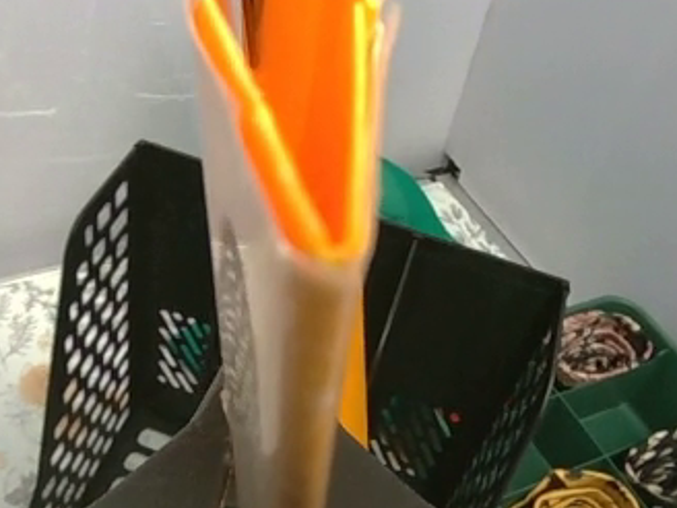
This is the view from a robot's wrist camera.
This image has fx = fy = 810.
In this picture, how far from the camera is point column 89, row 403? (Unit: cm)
The camera is 51.3 cm from point column 89, row 403.
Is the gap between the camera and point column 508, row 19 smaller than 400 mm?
no
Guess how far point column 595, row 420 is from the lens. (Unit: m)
Somewhere near 0.716 m.
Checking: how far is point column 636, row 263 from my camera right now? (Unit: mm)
That's 751 mm.
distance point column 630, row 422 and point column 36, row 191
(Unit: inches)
Straight line: 22.2 in.
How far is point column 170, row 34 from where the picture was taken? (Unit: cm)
The depth is 67.4 cm.
